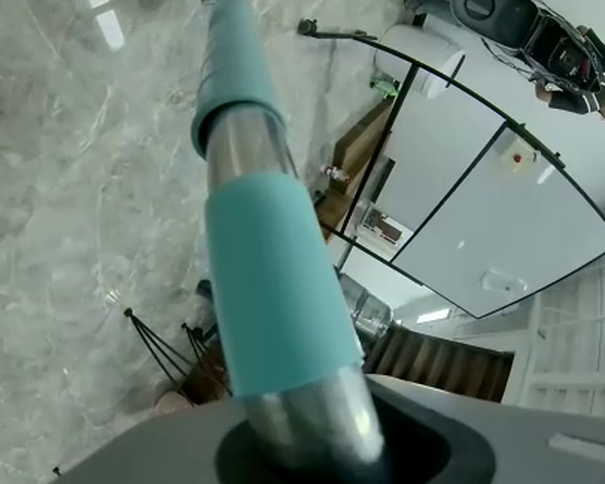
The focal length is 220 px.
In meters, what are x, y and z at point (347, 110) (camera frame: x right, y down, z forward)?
(0.296, -0.959, 1.511)

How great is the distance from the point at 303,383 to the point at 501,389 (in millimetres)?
3017

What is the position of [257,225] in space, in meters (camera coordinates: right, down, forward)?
(-0.016, -0.006, 0.079)

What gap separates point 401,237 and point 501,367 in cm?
238.2

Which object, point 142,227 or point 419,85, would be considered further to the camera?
point 419,85

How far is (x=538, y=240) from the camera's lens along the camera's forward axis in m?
0.79

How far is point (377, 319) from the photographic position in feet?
8.62

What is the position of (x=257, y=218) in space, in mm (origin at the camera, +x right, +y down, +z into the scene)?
(-16, -8, 79)

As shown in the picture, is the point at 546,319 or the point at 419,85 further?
the point at 546,319

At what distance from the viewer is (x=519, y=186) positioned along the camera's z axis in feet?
2.41

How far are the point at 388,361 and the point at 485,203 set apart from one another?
121.46 inches

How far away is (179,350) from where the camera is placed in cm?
117.2

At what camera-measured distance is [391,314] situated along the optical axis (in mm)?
2706

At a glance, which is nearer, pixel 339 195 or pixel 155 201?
pixel 155 201

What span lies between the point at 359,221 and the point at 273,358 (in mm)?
3712

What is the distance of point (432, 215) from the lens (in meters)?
1.14

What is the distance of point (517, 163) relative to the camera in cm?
64.1

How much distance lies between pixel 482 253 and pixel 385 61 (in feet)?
4.72

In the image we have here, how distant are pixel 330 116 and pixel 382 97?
1.06 meters

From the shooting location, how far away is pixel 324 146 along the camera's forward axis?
1.55 metres

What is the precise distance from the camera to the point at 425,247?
4.353 feet

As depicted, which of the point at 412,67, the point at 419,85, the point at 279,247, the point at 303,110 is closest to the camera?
the point at 279,247

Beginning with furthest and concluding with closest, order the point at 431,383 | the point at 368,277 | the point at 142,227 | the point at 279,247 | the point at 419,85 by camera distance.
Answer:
the point at 368,277 → the point at 431,383 → the point at 419,85 → the point at 142,227 → the point at 279,247
